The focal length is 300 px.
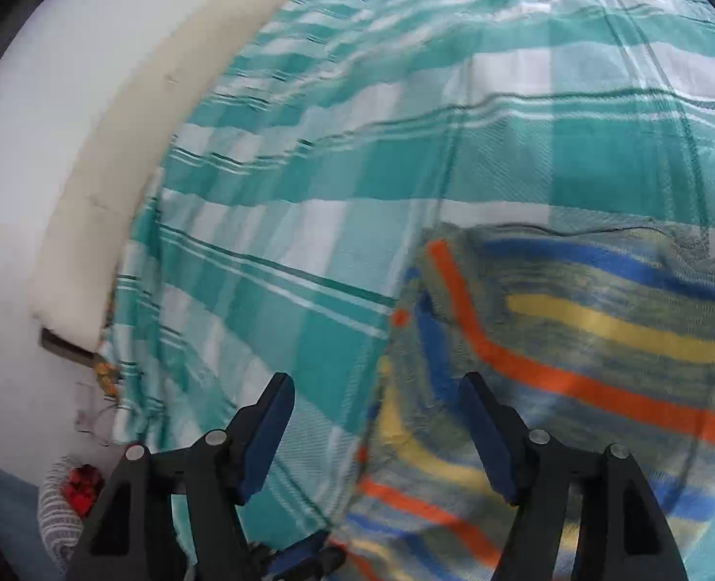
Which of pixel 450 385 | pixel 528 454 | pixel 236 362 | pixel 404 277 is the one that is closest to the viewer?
pixel 528 454

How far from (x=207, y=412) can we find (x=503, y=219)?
333 mm

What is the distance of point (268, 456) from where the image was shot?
0.257 ft

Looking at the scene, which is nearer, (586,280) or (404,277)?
(586,280)

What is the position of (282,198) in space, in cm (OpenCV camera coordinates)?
(-8.1, -9.8, 30.0)

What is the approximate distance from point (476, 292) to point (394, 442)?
0.255 feet

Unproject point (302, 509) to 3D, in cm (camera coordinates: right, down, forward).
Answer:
(-4.0, 14.8, 15.9)

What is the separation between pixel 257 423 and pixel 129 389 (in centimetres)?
55.4

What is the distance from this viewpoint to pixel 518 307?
0.109m

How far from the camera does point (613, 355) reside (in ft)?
0.243

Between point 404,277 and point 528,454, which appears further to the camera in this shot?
point 404,277

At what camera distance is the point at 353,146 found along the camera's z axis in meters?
0.240

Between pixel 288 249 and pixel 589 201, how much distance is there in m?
0.224

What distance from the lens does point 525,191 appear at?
119 millimetres

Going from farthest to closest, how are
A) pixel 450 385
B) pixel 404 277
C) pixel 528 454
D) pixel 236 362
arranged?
pixel 236 362 → pixel 404 277 → pixel 450 385 → pixel 528 454

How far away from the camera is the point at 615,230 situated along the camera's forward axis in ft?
0.276

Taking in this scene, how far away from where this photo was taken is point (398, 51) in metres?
0.264

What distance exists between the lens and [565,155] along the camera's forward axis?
0.106 metres

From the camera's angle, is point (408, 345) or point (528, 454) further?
point (408, 345)

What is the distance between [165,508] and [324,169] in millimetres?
271

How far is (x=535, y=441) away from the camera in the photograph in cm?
6.4

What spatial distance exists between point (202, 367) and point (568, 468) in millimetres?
375

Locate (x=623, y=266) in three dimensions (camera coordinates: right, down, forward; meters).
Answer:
(0.101, -0.010, 0.079)
